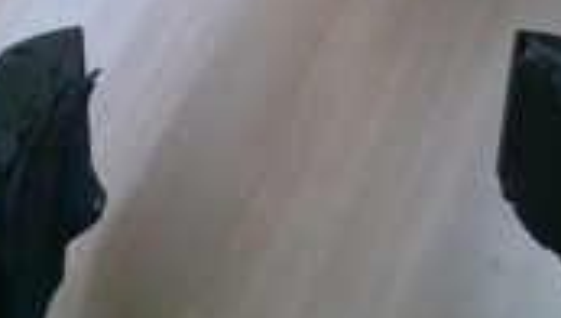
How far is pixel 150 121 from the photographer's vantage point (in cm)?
14.6

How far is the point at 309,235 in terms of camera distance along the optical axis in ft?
0.487

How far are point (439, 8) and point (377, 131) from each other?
36 millimetres

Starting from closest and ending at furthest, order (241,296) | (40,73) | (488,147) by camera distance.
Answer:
(40,73) → (241,296) → (488,147)

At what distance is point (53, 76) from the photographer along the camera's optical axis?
83 millimetres

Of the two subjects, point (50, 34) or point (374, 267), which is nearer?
point (50, 34)

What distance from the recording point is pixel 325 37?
0.160 meters

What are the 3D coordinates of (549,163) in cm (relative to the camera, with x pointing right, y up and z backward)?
(3.5, 0.0, -9.6)

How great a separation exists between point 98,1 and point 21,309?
9.1cm

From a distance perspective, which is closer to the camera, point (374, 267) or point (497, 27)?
point (374, 267)

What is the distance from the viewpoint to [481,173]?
0.161 metres

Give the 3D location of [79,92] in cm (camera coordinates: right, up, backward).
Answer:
(-2.7, 0.9, -9.2)

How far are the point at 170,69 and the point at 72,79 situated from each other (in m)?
0.060

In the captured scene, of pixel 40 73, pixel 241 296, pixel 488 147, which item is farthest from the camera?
pixel 488 147

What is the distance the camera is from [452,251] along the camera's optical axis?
0.155m

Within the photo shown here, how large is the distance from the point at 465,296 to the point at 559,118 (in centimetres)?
7.0

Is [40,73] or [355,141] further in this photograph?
[355,141]

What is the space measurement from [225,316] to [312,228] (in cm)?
2.5

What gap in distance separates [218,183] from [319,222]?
0.022m

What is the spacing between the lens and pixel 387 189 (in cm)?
15.5

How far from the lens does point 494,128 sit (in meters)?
0.164

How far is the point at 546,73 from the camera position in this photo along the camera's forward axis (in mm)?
93

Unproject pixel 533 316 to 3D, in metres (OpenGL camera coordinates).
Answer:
(0.052, -0.032, -0.156)
